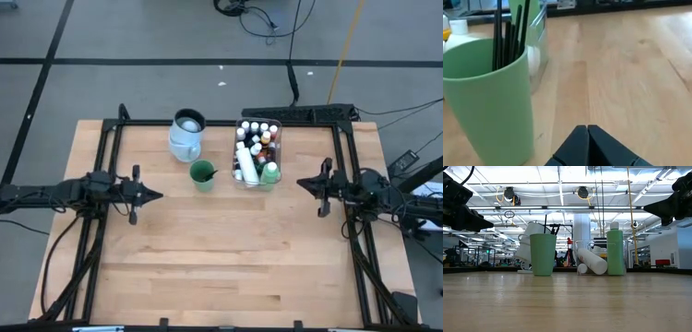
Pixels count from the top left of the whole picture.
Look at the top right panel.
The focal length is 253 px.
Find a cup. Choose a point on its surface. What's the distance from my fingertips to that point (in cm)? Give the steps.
Where the fingertips would meet: at (585, 133), depth ≈ 11.0 cm
Cup: at (489, 106), depth ≈ 21.7 cm
Ahead = object depth - fingertip depth = 21.7 - 11.0 = 10.7 cm
Right of the fingertips ≈ -7.2 cm
Down from the fingertips ≈ -0.5 cm
Distance = √(ahead² + right² + down²) = √(10.7² + (-7.2)² + (-0.5)²) = 12.9 cm
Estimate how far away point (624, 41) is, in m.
0.525
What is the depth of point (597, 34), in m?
0.572
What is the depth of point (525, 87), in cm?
23.5
